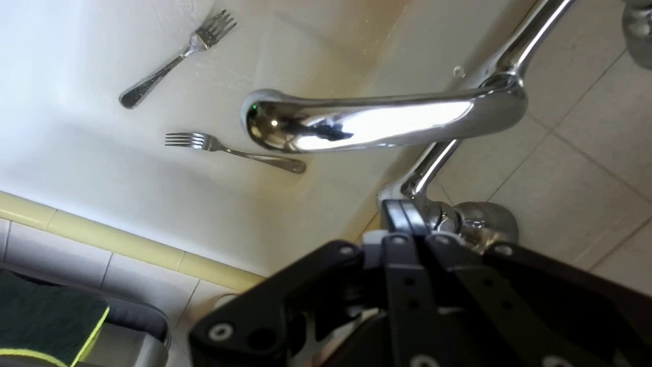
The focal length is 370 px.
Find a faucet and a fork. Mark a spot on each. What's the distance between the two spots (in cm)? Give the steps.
Faucet: pixel (293, 124), depth ≈ 17.2 cm
Fork: pixel (197, 140), depth ≈ 56.7 cm
Gap in the image plane ≈ 18.6 cm
Depth gap = 56.7 − 17.2 = 39.5 cm
Straight-line distance = √(gap in the image plane² + depth gap²) = √(18.6² + 39.5²) = 43.7 cm
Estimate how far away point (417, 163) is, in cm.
27.5
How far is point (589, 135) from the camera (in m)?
0.28
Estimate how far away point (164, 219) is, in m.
0.50
